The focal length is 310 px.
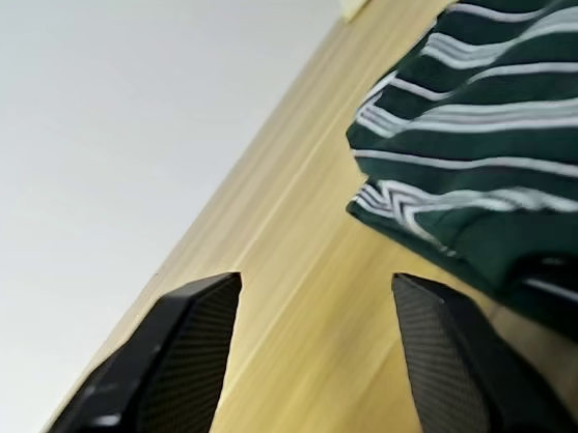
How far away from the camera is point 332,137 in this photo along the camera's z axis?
0.946 ft

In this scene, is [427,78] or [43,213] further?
[43,213]

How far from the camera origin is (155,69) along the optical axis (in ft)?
1.644

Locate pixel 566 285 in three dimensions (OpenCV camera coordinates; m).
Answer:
(0.079, 0.020, 0.082)

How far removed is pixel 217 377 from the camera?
0.079 m

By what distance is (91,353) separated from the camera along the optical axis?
49.1 centimetres

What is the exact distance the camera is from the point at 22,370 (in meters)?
0.458

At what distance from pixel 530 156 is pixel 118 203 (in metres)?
0.516

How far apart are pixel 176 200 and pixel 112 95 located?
167mm

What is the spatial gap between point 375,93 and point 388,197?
3.66 inches

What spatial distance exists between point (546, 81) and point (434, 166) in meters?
0.051

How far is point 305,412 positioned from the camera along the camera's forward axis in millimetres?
130

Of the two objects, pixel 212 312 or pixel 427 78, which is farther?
pixel 427 78

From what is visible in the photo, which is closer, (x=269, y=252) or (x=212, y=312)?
(x=212, y=312)

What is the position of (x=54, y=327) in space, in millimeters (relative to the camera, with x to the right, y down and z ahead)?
(-340, 163, 472)

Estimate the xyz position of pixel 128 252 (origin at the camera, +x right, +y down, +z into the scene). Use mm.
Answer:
(-248, 57, 506)

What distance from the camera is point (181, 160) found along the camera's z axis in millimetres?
523

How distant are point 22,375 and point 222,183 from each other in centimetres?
39.9

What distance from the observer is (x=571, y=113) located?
0.340ft

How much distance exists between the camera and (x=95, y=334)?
494 millimetres

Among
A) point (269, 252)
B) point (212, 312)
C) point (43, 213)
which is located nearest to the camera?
point (212, 312)

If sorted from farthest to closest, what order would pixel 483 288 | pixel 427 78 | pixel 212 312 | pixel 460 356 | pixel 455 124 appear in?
pixel 427 78, pixel 455 124, pixel 483 288, pixel 212 312, pixel 460 356

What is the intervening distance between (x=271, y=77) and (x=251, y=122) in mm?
84
